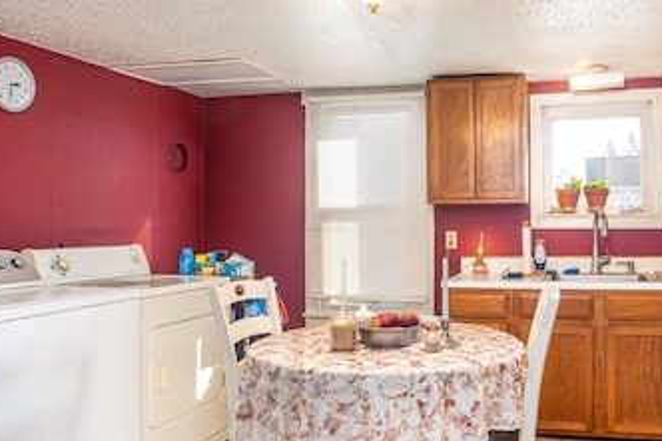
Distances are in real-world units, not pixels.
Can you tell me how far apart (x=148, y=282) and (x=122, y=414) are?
2.62 ft

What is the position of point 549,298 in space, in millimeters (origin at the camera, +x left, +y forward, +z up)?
(-789, 2177, -283)

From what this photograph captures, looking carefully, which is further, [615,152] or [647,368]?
[615,152]

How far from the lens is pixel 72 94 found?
3.82 meters

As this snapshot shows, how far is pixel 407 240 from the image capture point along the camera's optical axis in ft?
14.3

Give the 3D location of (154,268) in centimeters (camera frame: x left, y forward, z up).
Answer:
(111, 438, -31)

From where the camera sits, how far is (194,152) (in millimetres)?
4793

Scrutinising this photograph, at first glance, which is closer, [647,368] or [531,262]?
[647,368]

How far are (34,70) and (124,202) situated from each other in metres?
0.90

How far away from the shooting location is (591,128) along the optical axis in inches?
156

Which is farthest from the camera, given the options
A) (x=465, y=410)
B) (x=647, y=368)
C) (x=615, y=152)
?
(x=615, y=152)

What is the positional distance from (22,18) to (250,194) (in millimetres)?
1947

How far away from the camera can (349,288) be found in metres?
4.50

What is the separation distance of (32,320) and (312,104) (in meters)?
2.51

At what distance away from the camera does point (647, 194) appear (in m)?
3.81

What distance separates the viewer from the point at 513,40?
3127mm

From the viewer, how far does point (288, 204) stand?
4663 mm

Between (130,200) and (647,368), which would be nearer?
(647,368)

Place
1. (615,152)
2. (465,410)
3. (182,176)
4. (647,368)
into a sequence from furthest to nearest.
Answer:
1. (182,176)
2. (615,152)
3. (647,368)
4. (465,410)

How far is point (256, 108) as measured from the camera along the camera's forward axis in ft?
15.6

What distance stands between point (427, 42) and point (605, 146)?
1.54 m

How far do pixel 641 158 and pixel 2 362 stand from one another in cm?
355

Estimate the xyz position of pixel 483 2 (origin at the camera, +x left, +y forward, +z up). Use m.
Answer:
(-0.65, 2.59, 0.92)
